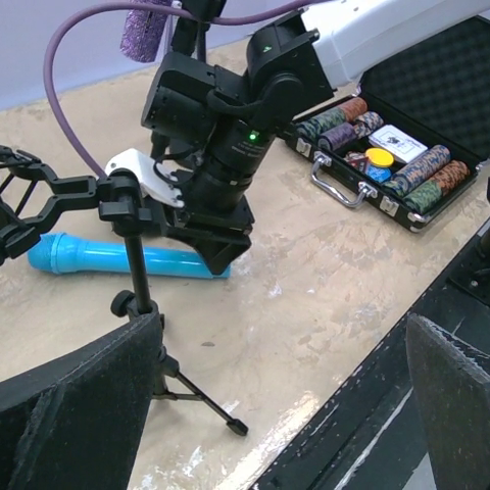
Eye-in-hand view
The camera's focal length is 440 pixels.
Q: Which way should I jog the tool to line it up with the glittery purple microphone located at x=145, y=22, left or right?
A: left
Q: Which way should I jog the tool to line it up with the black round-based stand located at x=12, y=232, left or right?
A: left
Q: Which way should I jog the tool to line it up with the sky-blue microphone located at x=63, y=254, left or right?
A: left
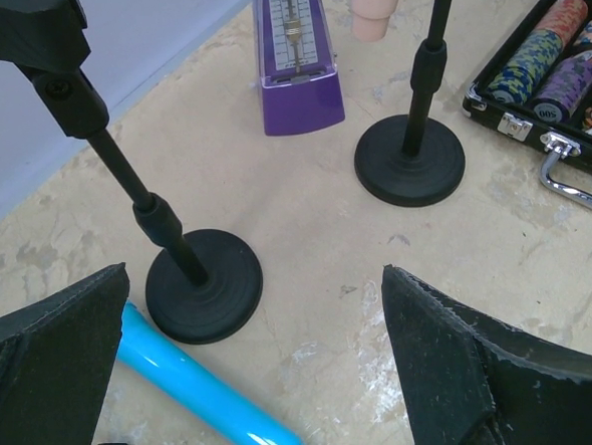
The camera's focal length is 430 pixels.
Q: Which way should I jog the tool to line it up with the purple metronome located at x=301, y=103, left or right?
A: right
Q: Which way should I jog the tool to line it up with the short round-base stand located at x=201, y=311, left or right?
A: left
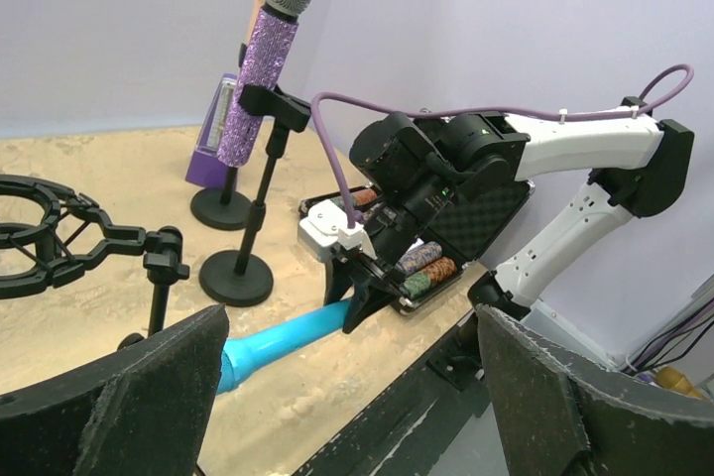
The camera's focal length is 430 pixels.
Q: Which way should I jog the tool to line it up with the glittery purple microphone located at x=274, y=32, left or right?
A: left
